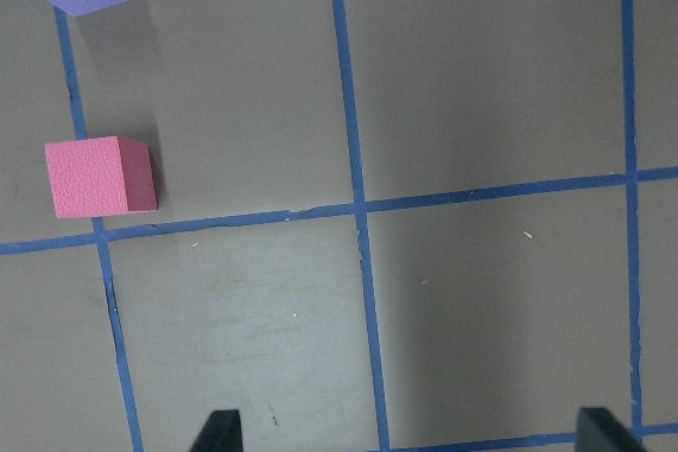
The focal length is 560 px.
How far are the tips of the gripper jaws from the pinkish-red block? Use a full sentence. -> Right now, the pinkish-red block is 0.383 m from the gripper tips.
